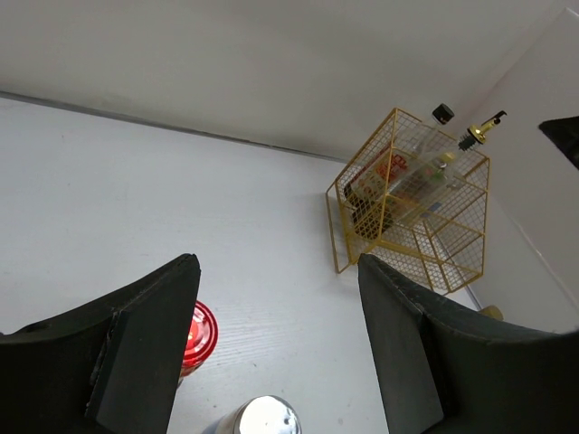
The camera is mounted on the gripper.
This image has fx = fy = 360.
Which has the lower depth value, the spot at pixel (285, 286) or the basket at pixel (362, 174)?
1) the basket at pixel (362, 174) 2) the spot at pixel (285, 286)
2)
I want to know how far the spot at pixel (475, 17) is from the camera.
1) 27.8 inches 2) 114.3 inches 3) 231.7 inches 4) 56.4 inches
1)
What's the depth of the spot at pixel (261, 375) in this frame?
1) 6.6 inches 2) 29.7 inches 3) 18.0 inches 4) 10.9 inches
3)
I wonder if the spot at pixel (131, 58) is further away from the camera than the spot at pixel (346, 61).
1) Yes 2) No
2)
Tell me: the spot at pixel (419, 84) or the spot at pixel (358, 18), which is nearer the camera?
1) the spot at pixel (358, 18) 2) the spot at pixel (419, 84)
1)
